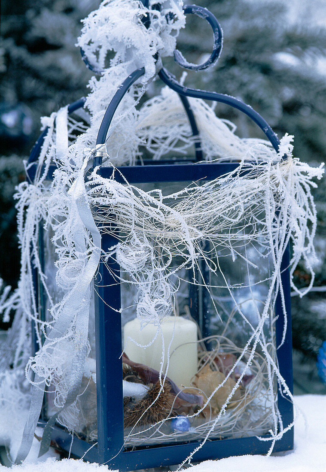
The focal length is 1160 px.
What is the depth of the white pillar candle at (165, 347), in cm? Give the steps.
Edge pixels: (123, 349), (197, 349)
Real size: about 7.0 cm
Apparent size = 197 - 123 = 74 px
Distance = focal length * real size / apparent size = 1160 * 7.0 / 74 = 109.7 cm
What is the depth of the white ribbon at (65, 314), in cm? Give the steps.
Edge pixels: (84, 155), (46, 450)
Real size: about 27.1 cm
Apparent size = sqrt((84 - 46)^2 + (450 - 155)^2) = 297 px
Distance = focal length * real size / apparent size = 1160 * 27.1 / 297 = 105.8 cm
